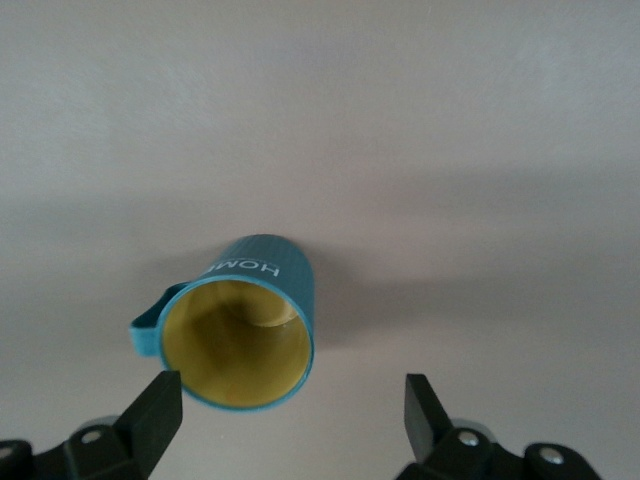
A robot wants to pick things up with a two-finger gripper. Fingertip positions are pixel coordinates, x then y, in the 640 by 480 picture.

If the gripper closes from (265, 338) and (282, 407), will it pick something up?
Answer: Yes

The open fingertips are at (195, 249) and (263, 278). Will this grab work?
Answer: No

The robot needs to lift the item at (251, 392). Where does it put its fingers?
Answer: [[169, 283], [323, 300]]

